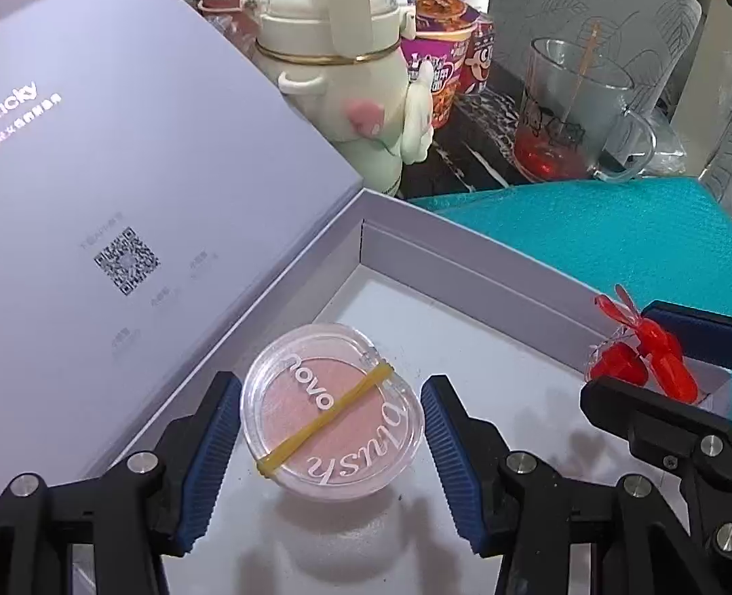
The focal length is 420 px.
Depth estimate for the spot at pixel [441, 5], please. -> Looks like 12.1 in.
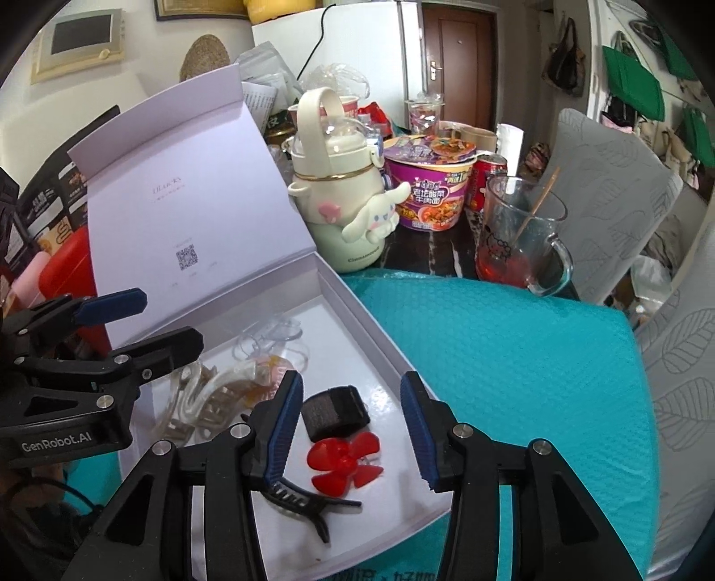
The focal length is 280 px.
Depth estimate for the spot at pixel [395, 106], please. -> Looks like 26.1 in.
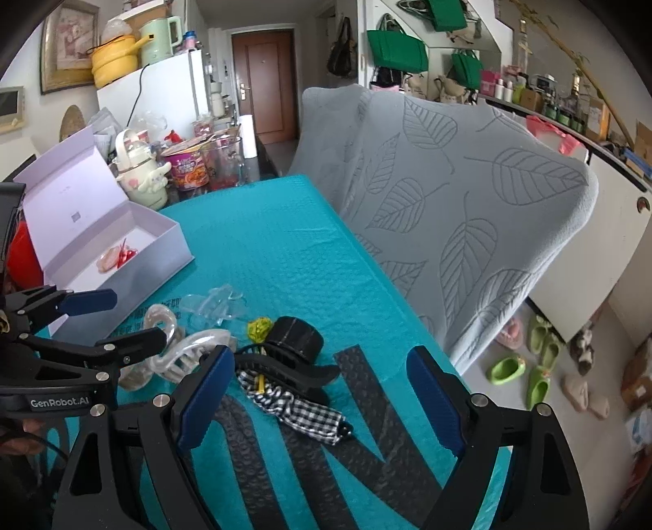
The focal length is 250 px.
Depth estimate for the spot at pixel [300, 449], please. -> Looks like 5.9 in.
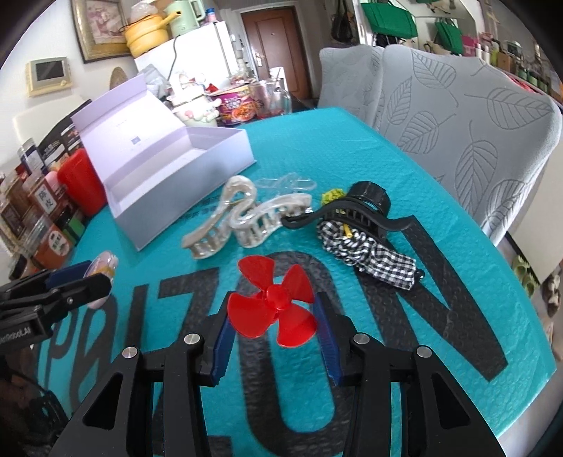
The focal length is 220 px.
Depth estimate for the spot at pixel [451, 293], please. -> Looks like 5.0 in.
